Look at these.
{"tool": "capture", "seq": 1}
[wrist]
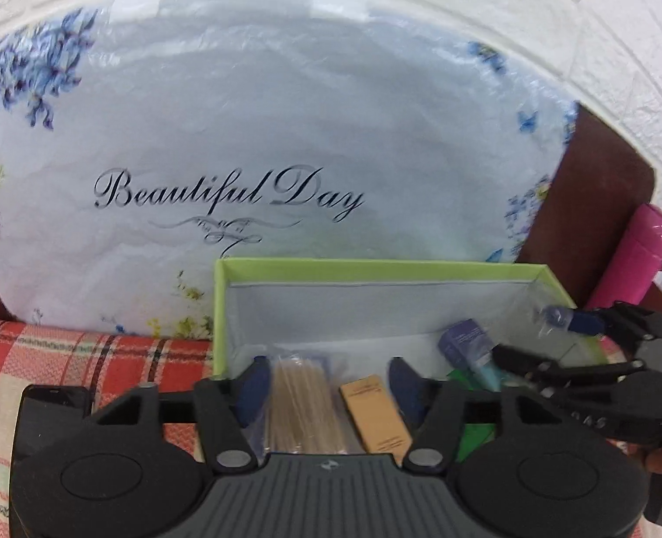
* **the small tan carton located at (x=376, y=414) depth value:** 19.5 cm
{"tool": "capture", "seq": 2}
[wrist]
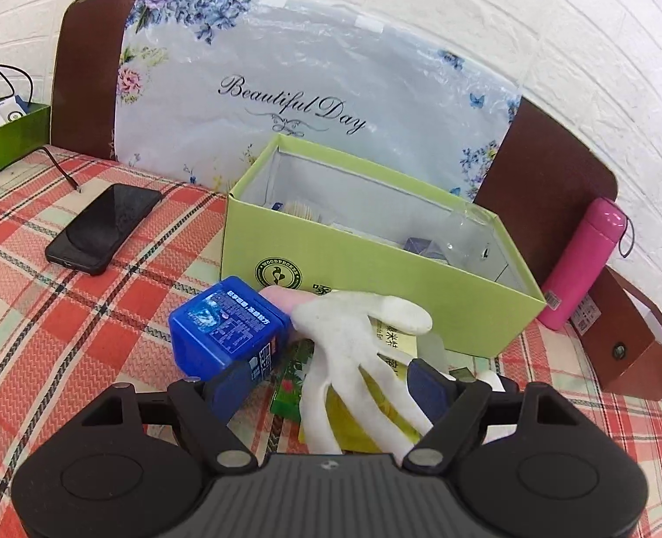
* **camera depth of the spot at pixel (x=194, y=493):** 4.5 cm
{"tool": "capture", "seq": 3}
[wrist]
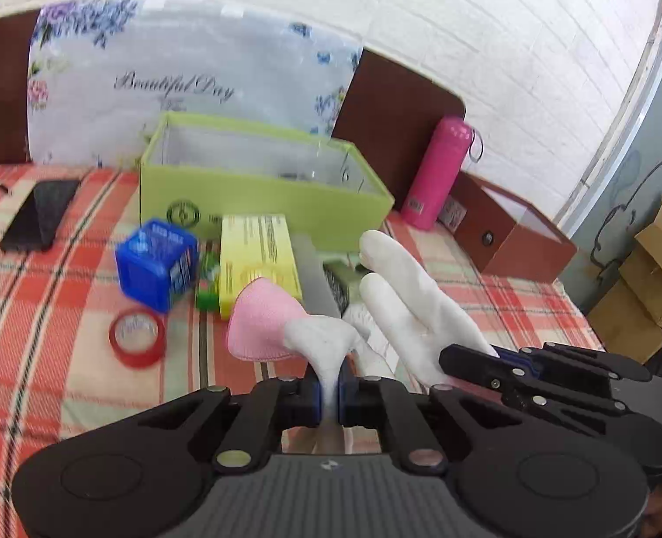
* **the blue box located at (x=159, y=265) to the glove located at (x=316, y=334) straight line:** 15.0 cm
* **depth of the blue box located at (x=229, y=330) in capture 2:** 16.9 cm
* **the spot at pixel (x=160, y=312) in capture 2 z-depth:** 22.1 cm
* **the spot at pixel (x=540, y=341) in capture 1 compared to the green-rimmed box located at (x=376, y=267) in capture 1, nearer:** the green-rimmed box located at (x=376, y=267) in capture 1
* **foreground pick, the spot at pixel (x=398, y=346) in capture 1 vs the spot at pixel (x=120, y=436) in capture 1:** the spot at pixel (x=120, y=436) in capture 1
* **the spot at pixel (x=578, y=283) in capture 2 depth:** 34.1 cm
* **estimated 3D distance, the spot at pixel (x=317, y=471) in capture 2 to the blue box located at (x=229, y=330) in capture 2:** 12.7 cm
